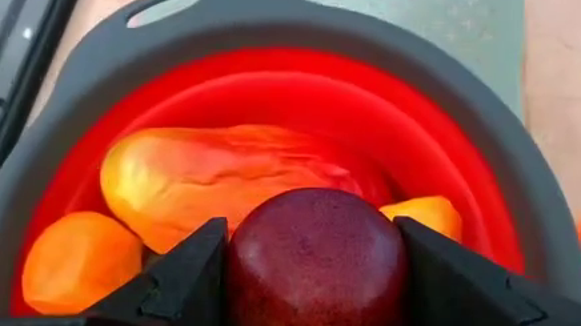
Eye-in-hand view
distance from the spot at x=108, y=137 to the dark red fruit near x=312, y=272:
12.6 centimetres
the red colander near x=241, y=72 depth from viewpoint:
17.9 centimetres
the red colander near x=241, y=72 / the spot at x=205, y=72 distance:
1.5 centimetres
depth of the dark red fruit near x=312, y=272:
8.4 centimetres
